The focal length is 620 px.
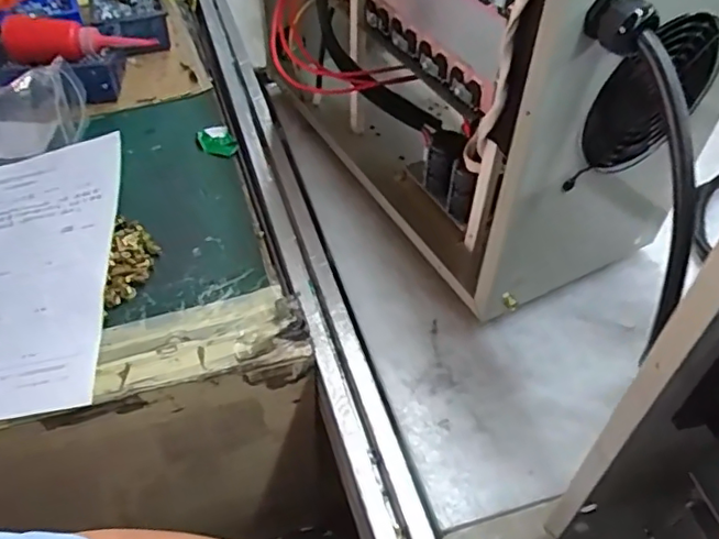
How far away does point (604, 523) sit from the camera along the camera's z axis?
0.415 metres

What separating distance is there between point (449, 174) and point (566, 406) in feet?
0.749

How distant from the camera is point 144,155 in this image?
2.267 feet

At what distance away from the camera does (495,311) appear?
0.523 m

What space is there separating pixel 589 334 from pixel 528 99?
249mm

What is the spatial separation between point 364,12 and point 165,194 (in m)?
0.274

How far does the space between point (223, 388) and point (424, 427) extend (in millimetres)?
168

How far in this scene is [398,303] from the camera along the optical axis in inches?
22.02

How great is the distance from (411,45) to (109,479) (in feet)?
1.546

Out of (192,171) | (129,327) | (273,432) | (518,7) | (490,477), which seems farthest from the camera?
(192,171)

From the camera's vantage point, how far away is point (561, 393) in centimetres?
50.7

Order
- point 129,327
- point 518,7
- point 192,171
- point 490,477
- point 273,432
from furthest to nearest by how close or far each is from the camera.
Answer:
point 192,171, point 273,432, point 129,327, point 490,477, point 518,7

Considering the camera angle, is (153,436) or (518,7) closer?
(518,7)

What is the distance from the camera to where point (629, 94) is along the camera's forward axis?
40.0 cm

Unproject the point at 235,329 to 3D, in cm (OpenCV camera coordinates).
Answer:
(-10.4, 5.0, 51.5)

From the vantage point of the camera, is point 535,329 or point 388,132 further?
point 388,132

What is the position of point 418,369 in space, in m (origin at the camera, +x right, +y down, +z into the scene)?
(0.049, 0.083, 0.513)

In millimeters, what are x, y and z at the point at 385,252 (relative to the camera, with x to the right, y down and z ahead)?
(25, -16, 597)

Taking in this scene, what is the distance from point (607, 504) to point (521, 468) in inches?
2.45

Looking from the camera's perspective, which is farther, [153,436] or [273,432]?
[273,432]

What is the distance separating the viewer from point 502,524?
1.406 feet

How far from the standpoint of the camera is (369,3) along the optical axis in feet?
1.947

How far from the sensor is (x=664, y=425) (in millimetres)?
401
